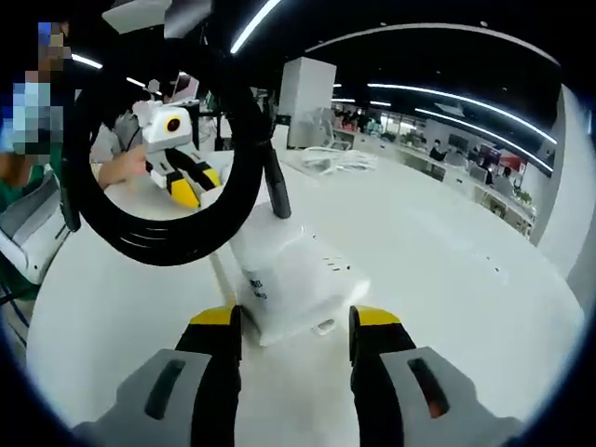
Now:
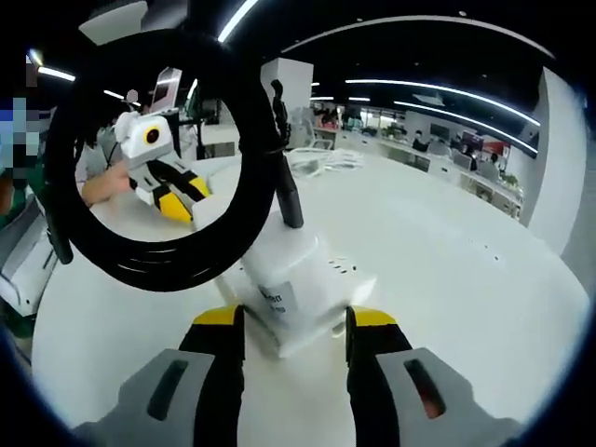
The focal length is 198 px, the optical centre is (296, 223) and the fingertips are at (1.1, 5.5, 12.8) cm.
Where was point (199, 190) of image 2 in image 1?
[211, 180]
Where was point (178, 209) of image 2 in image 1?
[188, 194]
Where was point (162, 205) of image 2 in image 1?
[173, 189]
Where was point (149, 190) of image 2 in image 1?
[163, 174]
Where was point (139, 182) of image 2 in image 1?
[154, 166]
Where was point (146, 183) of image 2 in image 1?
[161, 168]
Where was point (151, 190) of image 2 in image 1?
[165, 174]
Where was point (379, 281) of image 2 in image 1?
[373, 282]
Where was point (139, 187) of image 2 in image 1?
[154, 170]
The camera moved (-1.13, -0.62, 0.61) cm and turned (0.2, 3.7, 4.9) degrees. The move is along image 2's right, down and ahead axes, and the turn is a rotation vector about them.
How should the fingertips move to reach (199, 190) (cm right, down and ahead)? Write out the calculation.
Same point in image 1: (211, 180)
Lens distortion: small
With the camera's turn undone = (211, 180) rotated by (-0.2, -3.7, -4.9) degrees = (192, 188)
Parallax in x = 192 - 199 = -7 px, too small to triangulate
Estimated depth: about 24.5 cm
Right of the camera: about -13.2 cm
Down from the camera: about -4.5 cm
Offset = (right, down, depth) - fingertips = (-13.2, -4.5, 24.5) - (1.1, 5.5, 12.8) = (-14.3, -10.0, 11.7) cm
If I closed now, would that point be between the fingertips? no
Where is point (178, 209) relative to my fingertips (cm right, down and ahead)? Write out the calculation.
Same point in image 1: (188, 194)
Lens distortion: too large to triangulate
Estimated depth: about 21.5 cm
Right of the camera: about -14.7 cm
Down from the camera: about -1.8 cm
Offset = (right, down, depth) - fingertips = (-14.7, -1.8, 21.5) - (1.1, 5.5, 12.8) = (-15.8, -7.3, 8.7) cm
If I closed now, would that point be between the fingertips? no
